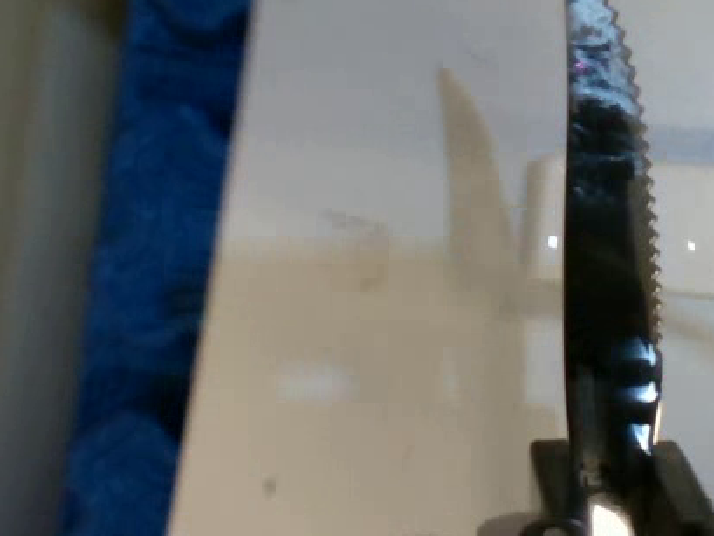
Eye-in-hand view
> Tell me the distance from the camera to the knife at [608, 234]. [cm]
16.4
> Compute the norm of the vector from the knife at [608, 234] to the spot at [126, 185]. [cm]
40.4
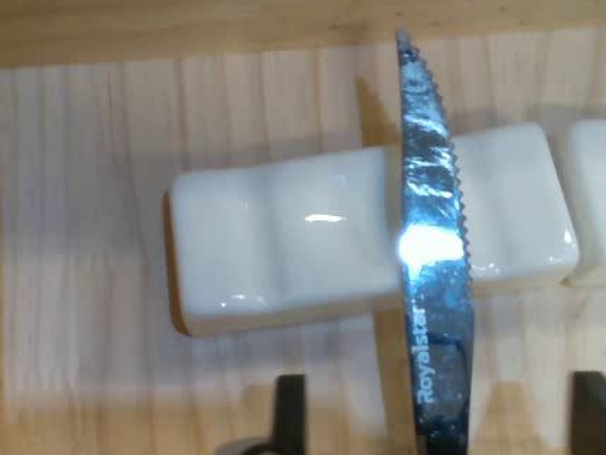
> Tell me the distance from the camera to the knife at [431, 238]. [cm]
21.9
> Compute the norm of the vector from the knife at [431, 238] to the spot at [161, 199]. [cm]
8.0
